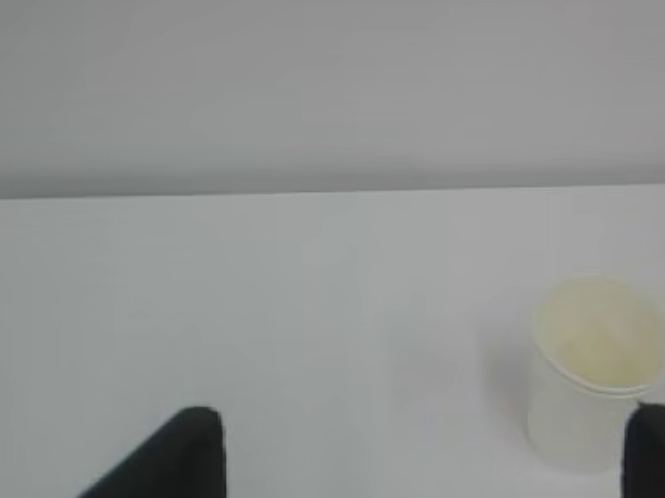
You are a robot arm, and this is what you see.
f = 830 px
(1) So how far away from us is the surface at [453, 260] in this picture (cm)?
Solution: About 55.9 cm.
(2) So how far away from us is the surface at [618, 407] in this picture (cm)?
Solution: About 37.1 cm.
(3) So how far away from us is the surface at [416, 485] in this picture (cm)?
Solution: About 43.4 cm.
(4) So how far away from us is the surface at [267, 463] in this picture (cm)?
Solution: About 44.7 cm.
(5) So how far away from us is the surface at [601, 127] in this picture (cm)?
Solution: About 58.8 cm.
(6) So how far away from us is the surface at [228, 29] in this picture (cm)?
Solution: About 54.4 cm.
